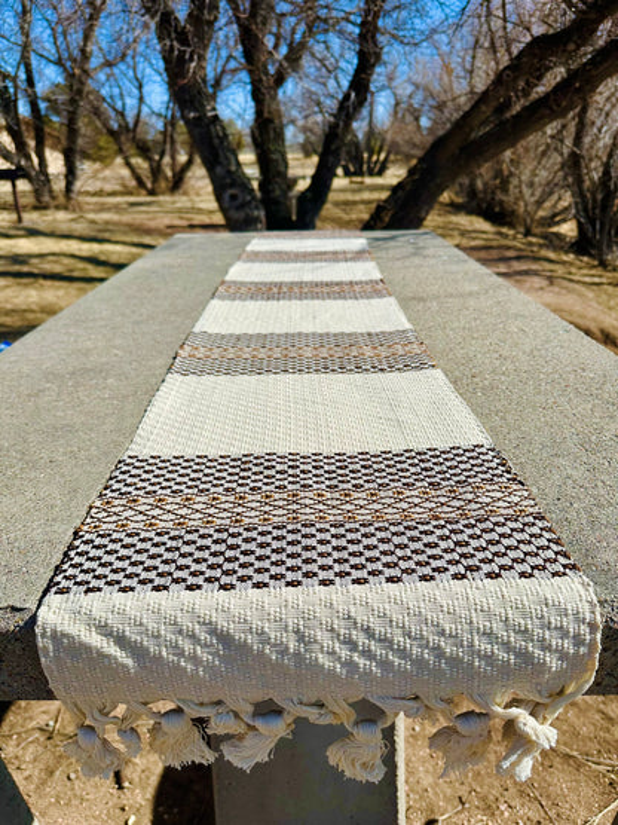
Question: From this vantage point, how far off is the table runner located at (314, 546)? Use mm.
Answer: ~730 millimetres

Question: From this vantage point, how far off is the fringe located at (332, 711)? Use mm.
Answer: ~691 millimetres

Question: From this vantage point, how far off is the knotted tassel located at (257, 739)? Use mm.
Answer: ~698 millimetres

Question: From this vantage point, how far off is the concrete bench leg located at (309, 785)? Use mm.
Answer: ~1099 millimetres

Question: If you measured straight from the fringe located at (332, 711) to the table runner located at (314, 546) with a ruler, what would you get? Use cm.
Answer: ~11.0 centimetres

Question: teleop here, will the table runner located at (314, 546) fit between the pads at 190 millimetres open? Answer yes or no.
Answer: No

